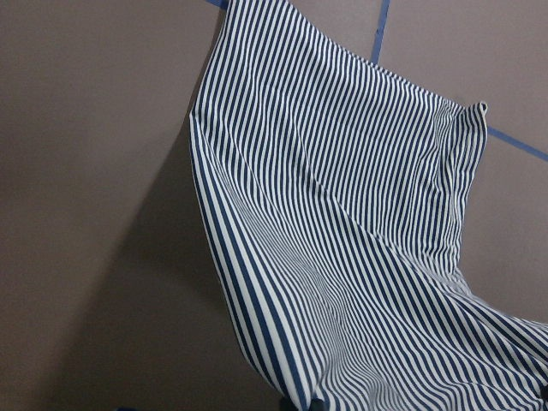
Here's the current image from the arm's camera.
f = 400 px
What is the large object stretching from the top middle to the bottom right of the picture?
A striped piece of cloth
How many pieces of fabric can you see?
One
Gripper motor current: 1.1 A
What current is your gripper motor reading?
1.1 A
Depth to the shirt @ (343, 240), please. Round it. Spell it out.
Forty-four centimetres
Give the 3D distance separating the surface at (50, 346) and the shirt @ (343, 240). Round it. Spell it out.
Thirty centimetres
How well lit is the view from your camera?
The scene is rather dim, with a dark shadow on the left side.
